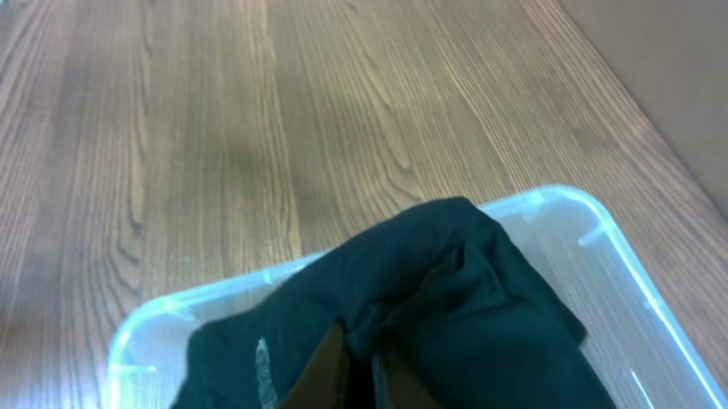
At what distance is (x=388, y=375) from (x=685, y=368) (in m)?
0.184

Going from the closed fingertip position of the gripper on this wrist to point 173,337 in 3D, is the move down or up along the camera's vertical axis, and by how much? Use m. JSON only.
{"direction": "down", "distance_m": 0.043}

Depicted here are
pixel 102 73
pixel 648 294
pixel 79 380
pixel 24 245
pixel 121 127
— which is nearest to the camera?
pixel 648 294

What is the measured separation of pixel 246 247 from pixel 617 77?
17.51 inches

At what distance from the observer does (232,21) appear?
513 mm

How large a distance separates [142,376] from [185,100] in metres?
0.352

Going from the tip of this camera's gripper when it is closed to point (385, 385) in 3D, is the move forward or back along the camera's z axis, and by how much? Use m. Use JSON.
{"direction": "back", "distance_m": 0.035}

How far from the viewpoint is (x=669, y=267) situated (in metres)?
0.317

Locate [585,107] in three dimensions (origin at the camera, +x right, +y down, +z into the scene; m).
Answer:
(0.245, -0.104, 0.399)

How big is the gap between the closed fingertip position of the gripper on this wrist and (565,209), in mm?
167

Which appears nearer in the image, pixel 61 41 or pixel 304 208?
pixel 304 208

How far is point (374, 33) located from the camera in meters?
0.476

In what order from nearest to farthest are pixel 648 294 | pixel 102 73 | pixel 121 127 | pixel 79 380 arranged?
pixel 648 294, pixel 79 380, pixel 121 127, pixel 102 73

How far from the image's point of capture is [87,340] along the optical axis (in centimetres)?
33.1

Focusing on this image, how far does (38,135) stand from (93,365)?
0.306 metres

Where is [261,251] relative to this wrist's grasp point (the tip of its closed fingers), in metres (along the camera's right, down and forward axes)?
(-0.096, 0.012, 0.260)

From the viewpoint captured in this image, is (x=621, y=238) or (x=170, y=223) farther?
(x=170, y=223)

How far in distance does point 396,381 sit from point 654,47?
1.492 feet

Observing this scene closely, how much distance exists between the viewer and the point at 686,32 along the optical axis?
330 millimetres

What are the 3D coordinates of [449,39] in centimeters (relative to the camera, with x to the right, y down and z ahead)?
(11.2, -20.6, 46.1)

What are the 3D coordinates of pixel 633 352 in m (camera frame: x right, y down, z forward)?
(0.144, 0.080, 0.194)

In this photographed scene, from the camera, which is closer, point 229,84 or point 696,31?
point 696,31

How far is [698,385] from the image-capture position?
16.3 cm

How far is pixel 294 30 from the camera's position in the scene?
49.3 centimetres

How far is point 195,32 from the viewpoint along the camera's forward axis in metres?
0.510

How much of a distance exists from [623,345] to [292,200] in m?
0.288

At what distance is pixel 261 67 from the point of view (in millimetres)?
466
